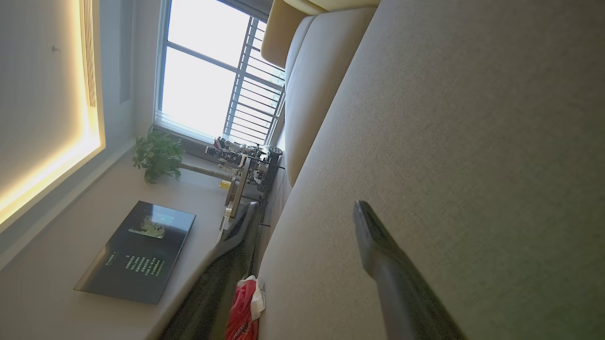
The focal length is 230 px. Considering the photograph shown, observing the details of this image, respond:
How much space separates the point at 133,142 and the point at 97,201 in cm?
142.7

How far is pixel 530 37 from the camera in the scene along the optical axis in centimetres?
12.3

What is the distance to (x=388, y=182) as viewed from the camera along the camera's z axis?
20.5 cm

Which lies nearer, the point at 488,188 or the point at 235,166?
the point at 488,188

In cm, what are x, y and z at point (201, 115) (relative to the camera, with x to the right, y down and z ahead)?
(-186.4, -135.0, 426.6)

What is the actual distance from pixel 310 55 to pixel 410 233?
3.335ft

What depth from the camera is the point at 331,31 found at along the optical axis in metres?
0.754

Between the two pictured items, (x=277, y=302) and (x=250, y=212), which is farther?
(x=277, y=302)

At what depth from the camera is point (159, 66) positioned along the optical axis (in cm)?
362.8

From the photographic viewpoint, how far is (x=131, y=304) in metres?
2.246

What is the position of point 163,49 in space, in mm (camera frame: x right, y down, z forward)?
(-2180, -2187, 3587)

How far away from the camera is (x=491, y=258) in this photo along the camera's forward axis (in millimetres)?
123

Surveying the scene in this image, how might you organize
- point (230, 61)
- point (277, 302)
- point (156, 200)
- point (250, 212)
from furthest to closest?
point (230, 61), point (156, 200), point (277, 302), point (250, 212)

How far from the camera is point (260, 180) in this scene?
11.450 ft

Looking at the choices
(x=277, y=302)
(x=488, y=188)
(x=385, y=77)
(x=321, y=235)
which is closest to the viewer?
(x=488, y=188)

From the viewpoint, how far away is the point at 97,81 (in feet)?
8.893

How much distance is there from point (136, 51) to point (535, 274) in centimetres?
462.2

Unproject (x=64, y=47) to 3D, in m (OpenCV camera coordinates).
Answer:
(-2.452, -1.451, 2.246)

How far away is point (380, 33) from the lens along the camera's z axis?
30.0 cm

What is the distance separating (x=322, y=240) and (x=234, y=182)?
3269mm

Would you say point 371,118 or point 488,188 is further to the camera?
point 371,118

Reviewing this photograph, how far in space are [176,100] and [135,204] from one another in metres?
2.063

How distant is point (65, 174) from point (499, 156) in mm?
3853
